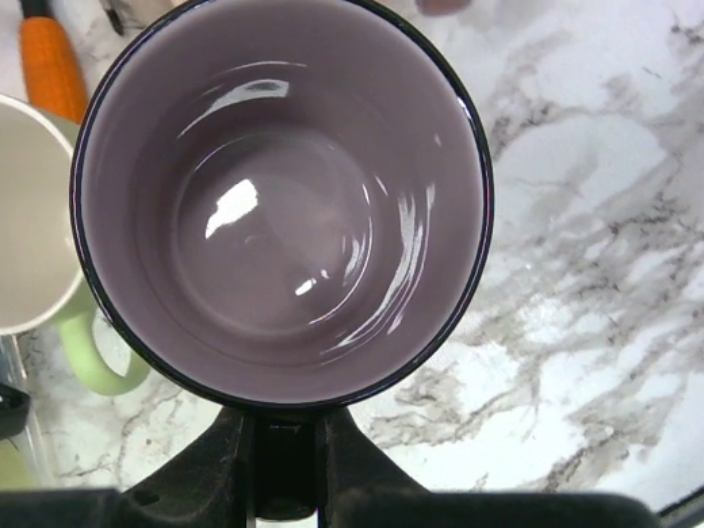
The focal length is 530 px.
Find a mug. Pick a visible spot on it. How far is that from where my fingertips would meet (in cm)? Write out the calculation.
Where the fingertips would meet: at (297, 398), depth ≈ 14.9 cm
Mug: at (282, 206), depth ≈ 14.1 cm
Ahead = object depth − fingertip depth = 14.1 − 14.9 = -0.8 cm
Right of the fingertips ≈ -0.4 cm
Down from the fingertips ≈ -5.2 cm
Straight-line distance = √(ahead² + right² + down²) = √((-0.8)² + (-0.4)² + (-5.2)²) = 5.3 cm
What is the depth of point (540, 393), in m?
0.272
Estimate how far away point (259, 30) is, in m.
0.111
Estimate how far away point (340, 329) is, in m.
0.140
